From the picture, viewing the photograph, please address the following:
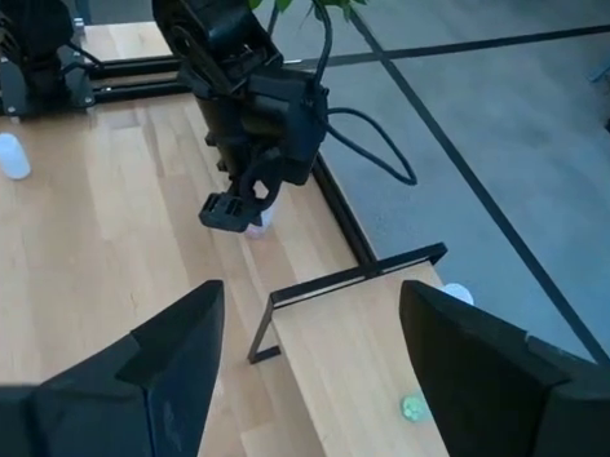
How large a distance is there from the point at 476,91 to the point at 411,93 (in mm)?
423

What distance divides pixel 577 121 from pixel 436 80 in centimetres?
85.4

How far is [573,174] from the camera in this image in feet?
7.35

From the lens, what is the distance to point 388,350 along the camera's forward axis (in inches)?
16.35

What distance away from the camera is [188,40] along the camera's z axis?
0.35 meters

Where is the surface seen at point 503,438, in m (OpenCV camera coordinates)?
(0.031, 0.033, 0.069)

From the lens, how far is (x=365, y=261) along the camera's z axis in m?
0.62

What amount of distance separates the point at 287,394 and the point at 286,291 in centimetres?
19.4

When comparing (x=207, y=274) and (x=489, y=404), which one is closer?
(x=489, y=404)

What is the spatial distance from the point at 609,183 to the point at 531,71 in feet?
2.72

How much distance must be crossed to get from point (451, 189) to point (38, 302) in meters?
1.81

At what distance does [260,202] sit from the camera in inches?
18.28

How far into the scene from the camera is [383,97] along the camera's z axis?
2.17m

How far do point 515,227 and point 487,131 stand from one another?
0.59 metres

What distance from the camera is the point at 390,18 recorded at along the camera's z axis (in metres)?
2.56

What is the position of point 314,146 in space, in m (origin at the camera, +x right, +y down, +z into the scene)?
(0.008, -0.080, 0.409)

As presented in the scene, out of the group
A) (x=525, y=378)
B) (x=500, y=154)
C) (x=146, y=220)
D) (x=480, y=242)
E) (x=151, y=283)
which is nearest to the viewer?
(x=525, y=378)

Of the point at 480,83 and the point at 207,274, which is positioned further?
the point at 480,83

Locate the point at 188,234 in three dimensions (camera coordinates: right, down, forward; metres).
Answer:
(-0.165, 0.008, 0.578)

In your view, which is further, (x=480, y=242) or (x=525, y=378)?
(x=480, y=242)

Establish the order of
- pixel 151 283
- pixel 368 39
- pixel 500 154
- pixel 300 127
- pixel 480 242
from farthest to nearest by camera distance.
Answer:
pixel 368 39, pixel 500 154, pixel 480 242, pixel 151 283, pixel 300 127

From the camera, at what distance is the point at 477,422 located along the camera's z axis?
0.08m

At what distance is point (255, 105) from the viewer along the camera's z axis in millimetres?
372
